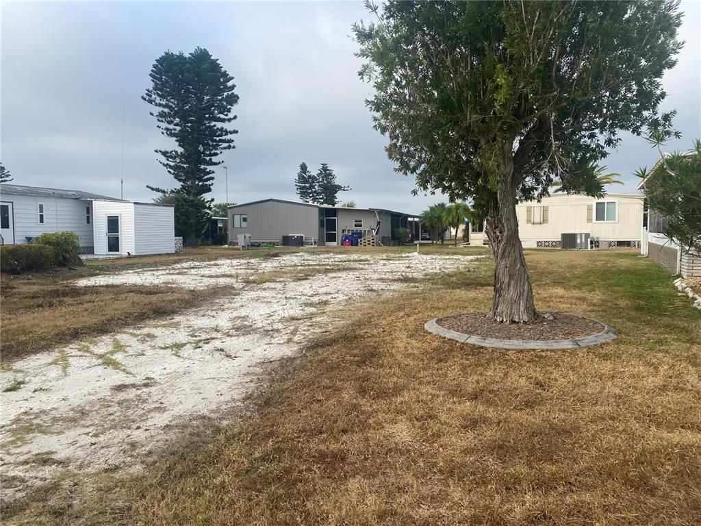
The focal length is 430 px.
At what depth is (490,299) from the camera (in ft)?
26.7

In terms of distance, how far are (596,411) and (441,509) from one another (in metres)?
1.68

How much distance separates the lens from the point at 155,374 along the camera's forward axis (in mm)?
4391

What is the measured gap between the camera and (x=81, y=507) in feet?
7.34

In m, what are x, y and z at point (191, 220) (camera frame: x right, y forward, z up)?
(-11.18, 30.30, 2.96)

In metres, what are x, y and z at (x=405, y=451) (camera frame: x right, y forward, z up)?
(0.35, 2.71, -1.18)

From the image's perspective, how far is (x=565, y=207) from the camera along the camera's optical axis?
2594 cm

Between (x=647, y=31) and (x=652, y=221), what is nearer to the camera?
(x=647, y=31)

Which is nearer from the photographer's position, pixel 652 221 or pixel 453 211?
pixel 652 221

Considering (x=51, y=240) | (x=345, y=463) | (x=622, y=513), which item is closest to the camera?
(x=622, y=513)

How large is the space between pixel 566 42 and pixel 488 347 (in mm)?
3552

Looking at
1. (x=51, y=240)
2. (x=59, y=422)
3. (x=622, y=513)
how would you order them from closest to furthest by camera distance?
(x=622, y=513), (x=59, y=422), (x=51, y=240)

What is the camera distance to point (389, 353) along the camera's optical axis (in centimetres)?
481

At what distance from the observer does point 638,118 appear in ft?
17.4

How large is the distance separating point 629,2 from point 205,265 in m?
15.1

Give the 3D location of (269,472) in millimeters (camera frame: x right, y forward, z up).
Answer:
(-474, 2521, -1223)

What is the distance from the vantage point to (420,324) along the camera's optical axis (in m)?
6.12

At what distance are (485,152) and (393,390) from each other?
2968 millimetres

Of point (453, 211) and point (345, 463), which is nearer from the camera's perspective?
point (345, 463)

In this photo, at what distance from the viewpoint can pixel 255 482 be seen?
242 cm

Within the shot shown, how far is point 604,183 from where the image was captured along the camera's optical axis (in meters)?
5.91

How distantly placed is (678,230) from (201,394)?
15.2 feet

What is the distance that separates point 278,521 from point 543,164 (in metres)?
5.23
